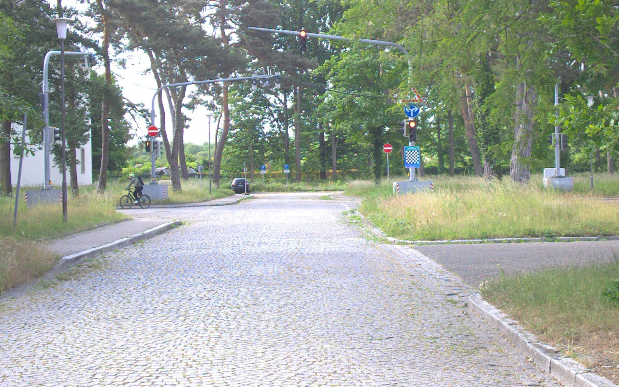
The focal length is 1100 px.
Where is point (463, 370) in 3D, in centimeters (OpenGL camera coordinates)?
(124, -142, -874)

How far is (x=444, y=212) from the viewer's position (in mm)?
27913

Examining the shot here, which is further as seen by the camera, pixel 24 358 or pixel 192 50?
pixel 192 50

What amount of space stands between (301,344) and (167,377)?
1.80m

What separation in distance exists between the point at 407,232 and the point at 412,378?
18.1m

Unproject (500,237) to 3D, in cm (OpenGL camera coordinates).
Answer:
(420, -103, -2401)

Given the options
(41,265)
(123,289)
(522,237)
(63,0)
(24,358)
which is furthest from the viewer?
(63,0)

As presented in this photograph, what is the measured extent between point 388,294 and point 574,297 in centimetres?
357

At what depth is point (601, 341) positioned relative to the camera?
9.01 metres

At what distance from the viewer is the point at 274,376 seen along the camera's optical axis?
27.0 ft

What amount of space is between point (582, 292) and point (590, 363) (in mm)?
3106

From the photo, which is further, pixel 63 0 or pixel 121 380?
pixel 63 0

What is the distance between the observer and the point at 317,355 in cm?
920

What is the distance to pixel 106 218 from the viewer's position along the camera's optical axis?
106 ft

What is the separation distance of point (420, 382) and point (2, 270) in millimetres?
8812

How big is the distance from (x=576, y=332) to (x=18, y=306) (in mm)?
7356

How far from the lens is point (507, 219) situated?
82.5 ft

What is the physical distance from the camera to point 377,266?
59.3 feet

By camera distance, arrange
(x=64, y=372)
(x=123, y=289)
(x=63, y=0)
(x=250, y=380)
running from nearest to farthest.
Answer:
1. (x=250, y=380)
2. (x=64, y=372)
3. (x=123, y=289)
4. (x=63, y=0)

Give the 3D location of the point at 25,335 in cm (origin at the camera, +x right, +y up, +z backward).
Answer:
(-276, -142, -1081)

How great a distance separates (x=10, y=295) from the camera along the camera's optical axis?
49.6ft

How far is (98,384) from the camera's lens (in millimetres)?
8155

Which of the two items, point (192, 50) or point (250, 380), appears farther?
point (192, 50)
